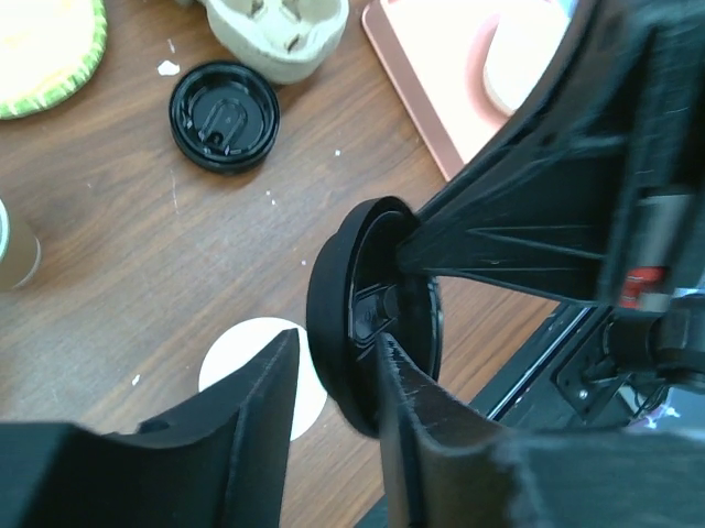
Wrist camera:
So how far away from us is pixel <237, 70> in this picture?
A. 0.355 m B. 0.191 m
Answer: A. 0.355 m
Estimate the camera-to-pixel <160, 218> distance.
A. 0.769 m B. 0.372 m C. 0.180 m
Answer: B. 0.372 m
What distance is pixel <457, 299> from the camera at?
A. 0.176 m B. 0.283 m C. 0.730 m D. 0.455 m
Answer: D. 0.455 m
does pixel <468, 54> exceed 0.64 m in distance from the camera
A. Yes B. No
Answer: B. No
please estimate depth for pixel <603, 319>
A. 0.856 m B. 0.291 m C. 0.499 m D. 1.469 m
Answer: C. 0.499 m
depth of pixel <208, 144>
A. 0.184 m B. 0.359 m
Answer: B. 0.359 m
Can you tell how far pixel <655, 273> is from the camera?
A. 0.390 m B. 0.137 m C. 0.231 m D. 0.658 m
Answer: B. 0.137 m
